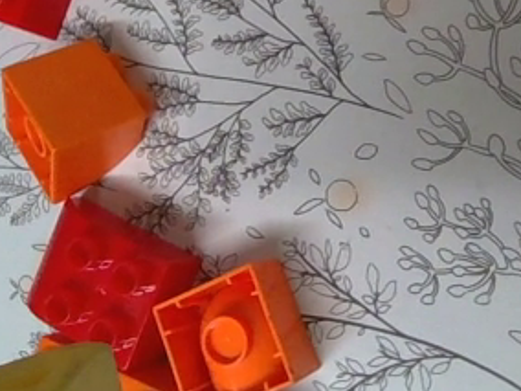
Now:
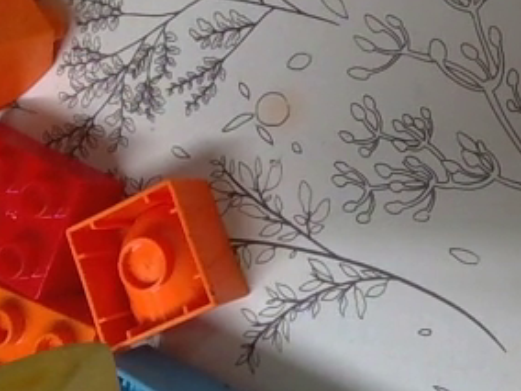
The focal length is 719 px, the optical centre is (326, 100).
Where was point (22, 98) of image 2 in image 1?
[106, 176]
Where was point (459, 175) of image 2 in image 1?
[517, 262]
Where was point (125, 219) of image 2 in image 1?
[205, 296]
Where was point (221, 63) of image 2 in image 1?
[292, 150]
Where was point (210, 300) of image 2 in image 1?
[288, 377]
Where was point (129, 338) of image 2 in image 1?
out of view
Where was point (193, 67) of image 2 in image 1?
[266, 153]
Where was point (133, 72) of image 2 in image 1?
[209, 156]
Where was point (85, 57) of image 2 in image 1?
[163, 141]
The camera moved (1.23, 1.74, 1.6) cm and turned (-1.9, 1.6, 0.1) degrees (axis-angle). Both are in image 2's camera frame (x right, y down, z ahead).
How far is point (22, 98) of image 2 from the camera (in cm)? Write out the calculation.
In image 1: (106, 176)
Lens distortion: small
Without the rotation = (106, 176) rotated by (1.9, -1.6, -0.1) degrees = (85, 153)
Shift in x = 85 − 22 = 63 px
Pixels from centre = 85 − 326 = -241 px
Depth = (focal length × move right − pixels from centre × move ahead) / shift = (719 × 1.23 − (-241) × 1.6) / 63 = (884.37 − (-385.6)) / 63 = 1269.97 / 63 = 20.2 cm
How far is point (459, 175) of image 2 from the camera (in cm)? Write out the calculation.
In image 1: (517, 262)
Lens distortion: small
Without the rotation = (517, 262) rotated by (1.9, -1.6, -0.1) degrees = (495, 236)
Shift in y = 236 − 175 = 61 px
Pixels from centre = 236 − 100 = 136 px
Depth = (focal length × move down − pixels from centre × move ahead) / shift = (719 × 1.74 − 136 × 1.6) / 61 = (1251.06 − 217.6) / 61 = 1033.46 / 61 = 16.9 cm
